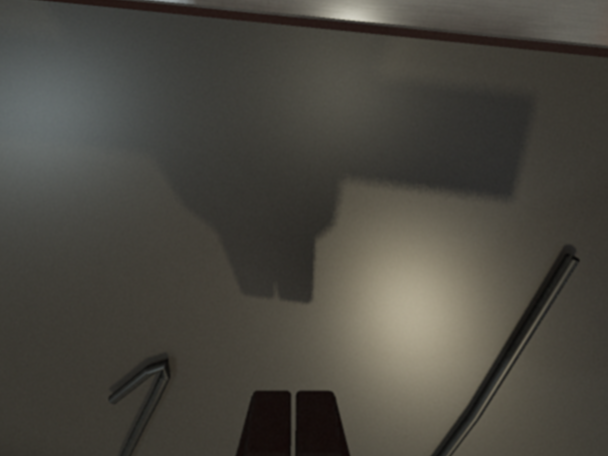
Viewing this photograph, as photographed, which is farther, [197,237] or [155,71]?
[197,237]

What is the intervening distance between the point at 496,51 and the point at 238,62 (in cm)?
6.3

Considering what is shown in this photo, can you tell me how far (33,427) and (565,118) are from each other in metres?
0.218

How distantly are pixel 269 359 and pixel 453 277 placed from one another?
6.8 centimetres

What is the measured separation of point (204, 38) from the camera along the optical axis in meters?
0.115

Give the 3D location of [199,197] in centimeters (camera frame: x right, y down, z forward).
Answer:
(-3.1, -0.9, 13.5)

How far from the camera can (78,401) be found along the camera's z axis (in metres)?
0.178

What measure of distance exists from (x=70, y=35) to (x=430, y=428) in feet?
0.552

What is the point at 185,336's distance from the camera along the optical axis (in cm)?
15.8

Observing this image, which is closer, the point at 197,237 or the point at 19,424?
the point at 197,237

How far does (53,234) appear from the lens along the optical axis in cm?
14.5

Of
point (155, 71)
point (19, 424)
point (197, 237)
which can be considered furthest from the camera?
point (19, 424)

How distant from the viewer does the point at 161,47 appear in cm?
11.7

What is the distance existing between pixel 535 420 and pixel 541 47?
0.122 metres

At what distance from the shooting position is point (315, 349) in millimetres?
155

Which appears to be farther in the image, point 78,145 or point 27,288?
point 27,288

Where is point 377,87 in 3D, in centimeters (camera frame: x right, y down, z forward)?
(1.9, -3.6, 11.7)

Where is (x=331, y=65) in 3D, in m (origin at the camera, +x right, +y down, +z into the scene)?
(0.007, -0.041, 0.115)

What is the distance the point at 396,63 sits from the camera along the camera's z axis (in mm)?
114

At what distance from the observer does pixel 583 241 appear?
0.129 meters

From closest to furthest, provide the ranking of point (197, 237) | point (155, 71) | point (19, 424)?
1. point (155, 71)
2. point (197, 237)
3. point (19, 424)

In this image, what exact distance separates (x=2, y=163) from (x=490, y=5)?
79.1 centimetres

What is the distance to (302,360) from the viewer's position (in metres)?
0.158
